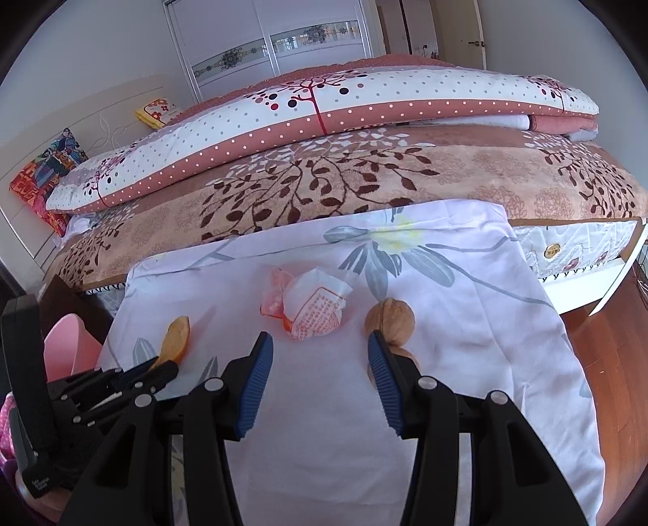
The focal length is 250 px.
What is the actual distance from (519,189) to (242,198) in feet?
1.318

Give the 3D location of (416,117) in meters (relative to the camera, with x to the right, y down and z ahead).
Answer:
(0.178, -0.298, 0.380)

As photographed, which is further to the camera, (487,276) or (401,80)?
(401,80)

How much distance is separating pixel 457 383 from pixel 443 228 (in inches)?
6.02

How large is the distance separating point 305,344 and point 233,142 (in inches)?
16.48

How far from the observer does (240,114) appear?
15.37 inches

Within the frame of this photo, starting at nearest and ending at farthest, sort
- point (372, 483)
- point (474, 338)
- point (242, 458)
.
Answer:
point (372, 483) < point (242, 458) < point (474, 338)

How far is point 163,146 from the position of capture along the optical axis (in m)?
0.426

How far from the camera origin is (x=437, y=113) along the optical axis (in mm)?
366

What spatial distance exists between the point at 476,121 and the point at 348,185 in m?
0.361

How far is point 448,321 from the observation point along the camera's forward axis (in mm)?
171

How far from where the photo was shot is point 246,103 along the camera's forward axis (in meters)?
0.388

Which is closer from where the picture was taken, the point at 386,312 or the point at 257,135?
the point at 386,312

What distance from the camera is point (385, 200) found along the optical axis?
0.901ft

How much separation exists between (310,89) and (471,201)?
34.9 cm

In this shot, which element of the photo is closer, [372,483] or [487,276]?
[372,483]

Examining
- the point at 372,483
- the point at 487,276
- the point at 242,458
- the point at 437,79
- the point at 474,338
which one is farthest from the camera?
the point at 437,79

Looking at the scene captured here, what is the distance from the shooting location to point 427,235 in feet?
0.739

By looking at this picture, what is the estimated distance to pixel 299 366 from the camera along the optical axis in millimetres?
176

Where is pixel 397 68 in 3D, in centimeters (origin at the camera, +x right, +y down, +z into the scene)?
(15.3, -41.8, 35.9)

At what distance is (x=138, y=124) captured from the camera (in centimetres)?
101.9

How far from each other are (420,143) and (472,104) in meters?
0.170

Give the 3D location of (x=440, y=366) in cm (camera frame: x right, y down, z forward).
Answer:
(8.2, 6.3, 15.0)
